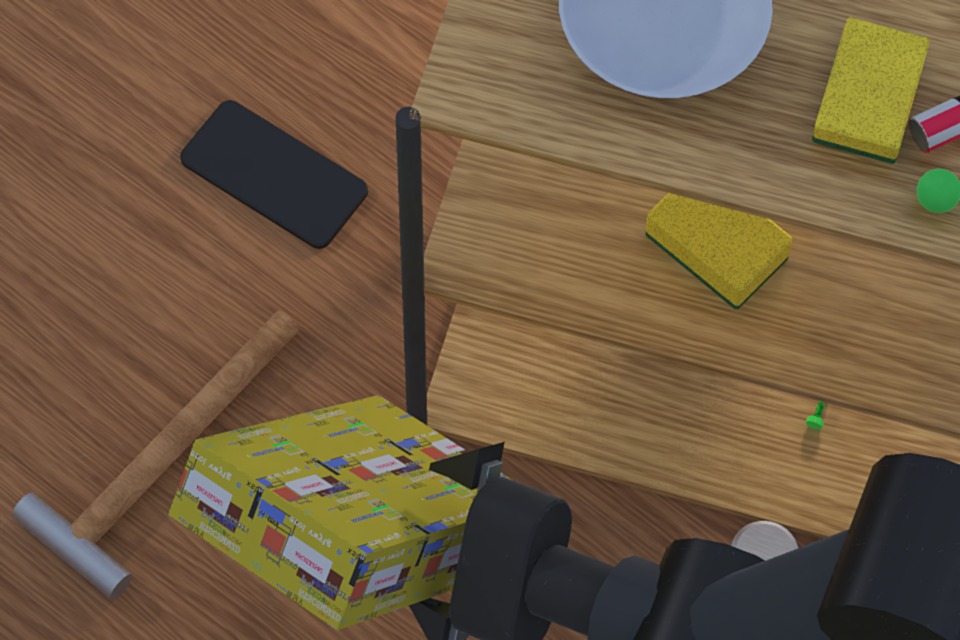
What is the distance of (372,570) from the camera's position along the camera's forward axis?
80.30 inches

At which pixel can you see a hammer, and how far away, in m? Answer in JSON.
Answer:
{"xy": [148, 466], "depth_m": 2.516}

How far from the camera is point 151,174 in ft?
8.720

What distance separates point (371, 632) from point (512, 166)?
0.410 meters

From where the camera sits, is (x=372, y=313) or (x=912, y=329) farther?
(x=372, y=313)

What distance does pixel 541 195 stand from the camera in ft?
7.685

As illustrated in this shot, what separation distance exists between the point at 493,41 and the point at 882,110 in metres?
0.269

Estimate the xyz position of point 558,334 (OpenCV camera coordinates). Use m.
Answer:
(0.066, 0.012, 2.586)

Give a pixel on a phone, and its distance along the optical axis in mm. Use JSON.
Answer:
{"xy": [274, 174], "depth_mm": 2649}

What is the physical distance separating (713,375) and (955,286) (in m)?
0.314

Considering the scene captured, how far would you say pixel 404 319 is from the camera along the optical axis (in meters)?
2.352

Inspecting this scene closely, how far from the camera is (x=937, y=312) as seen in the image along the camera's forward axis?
2.303 meters

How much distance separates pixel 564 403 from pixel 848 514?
0.830 feet

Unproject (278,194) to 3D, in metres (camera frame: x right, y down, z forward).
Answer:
(-0.174, -0.108, 2.641)

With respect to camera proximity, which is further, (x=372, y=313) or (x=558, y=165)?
(x=372, y=313)

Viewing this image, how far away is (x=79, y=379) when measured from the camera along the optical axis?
2.576 metres

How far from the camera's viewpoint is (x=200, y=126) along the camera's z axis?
2.678 metres

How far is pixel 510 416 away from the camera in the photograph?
100.55 inches

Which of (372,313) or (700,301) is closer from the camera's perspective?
(700,301)
